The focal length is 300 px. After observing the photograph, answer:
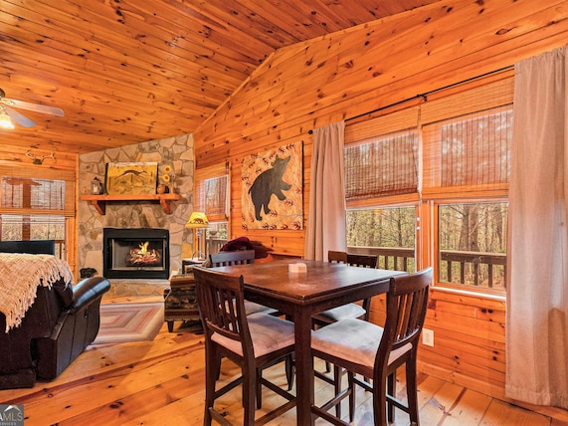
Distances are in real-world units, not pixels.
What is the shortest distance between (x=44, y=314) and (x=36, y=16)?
8.86 feet

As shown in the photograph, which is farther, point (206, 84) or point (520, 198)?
point (206, 84)

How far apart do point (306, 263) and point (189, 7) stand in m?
2.72

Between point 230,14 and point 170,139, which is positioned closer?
point 230,14

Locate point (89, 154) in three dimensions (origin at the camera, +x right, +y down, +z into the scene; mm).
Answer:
(-3599, -1074, 5377)

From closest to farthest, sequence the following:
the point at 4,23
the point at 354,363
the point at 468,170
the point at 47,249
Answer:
the point at 354,363
the point at 468,170
the point at 4,23
the point at 47,249

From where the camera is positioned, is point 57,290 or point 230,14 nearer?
point 57,290

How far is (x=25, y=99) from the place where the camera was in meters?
3.68

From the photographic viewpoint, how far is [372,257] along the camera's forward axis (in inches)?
91.1

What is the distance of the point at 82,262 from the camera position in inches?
205

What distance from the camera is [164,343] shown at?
292cm

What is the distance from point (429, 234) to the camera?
8.04ft

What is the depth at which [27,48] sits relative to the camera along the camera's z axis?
9.84 feet

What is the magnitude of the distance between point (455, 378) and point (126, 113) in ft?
16.7

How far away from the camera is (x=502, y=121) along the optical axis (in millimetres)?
2098

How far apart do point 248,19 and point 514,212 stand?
302cm

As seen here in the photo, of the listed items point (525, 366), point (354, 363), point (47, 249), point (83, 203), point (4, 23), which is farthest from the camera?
point (83, 203)

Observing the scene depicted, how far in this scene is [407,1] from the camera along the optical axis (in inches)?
97.1

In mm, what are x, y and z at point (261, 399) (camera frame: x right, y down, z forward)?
(-151, 1216, 1922)

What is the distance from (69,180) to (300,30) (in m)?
4.81

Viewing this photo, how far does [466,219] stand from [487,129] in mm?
720

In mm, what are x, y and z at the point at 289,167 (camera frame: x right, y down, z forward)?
(70, -550, 3588)

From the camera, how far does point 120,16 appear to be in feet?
9.42
